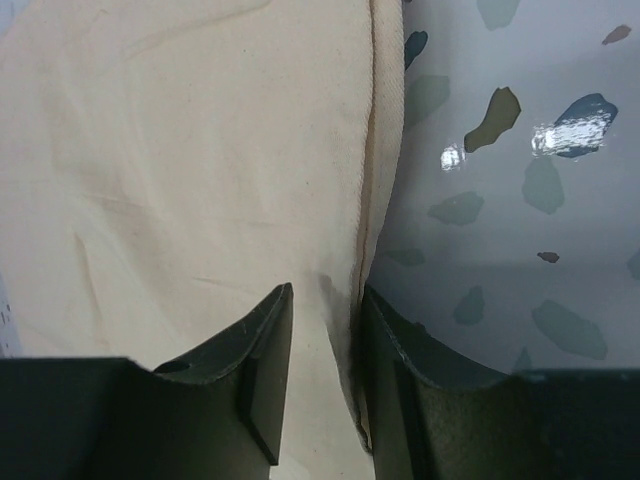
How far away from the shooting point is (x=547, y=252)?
108 mm

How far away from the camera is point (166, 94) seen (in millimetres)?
192

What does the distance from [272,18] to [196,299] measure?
0.142 meters

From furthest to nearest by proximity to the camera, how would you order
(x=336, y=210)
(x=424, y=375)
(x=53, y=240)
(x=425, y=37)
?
(x=53, y=240) → (x=336, y=210) → (x=425, y=37) → (x=424, y=375)

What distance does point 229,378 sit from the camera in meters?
0.065

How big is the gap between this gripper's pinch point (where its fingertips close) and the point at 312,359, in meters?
0.035

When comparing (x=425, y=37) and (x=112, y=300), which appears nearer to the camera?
(x=425, y=37)

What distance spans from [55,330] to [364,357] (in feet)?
1.315

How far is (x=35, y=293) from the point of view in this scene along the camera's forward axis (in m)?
0.424

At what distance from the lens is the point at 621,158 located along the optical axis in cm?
9.3

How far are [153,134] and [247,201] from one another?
0.256ft

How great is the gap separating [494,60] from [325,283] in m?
0.091

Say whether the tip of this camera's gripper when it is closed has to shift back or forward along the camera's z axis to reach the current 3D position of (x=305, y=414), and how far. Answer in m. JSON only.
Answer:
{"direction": "forward", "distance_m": 0.029}

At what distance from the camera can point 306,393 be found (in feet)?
0.572

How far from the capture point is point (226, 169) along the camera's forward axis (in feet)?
0.572

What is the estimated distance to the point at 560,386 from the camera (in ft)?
0.107

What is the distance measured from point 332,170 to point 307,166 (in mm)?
13

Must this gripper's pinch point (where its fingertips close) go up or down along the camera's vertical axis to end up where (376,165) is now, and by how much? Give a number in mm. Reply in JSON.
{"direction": "up", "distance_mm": 44}

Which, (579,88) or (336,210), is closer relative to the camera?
(579,88)

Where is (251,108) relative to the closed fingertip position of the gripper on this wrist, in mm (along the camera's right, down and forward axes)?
(-29, -73, 9)

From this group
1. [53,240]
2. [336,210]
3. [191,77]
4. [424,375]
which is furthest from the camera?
[53,240]

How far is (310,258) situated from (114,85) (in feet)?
0.538

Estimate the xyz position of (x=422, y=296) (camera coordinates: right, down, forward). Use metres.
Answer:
(0.032, 0.017, 0.135)

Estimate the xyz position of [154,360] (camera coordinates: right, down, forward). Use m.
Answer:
(-0.119, 0.078, 0.267)

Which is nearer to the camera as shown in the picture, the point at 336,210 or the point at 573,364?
the point at 573,364

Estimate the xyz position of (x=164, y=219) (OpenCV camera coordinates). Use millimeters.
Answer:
(-90, -15, 215)

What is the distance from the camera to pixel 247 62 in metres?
0.154
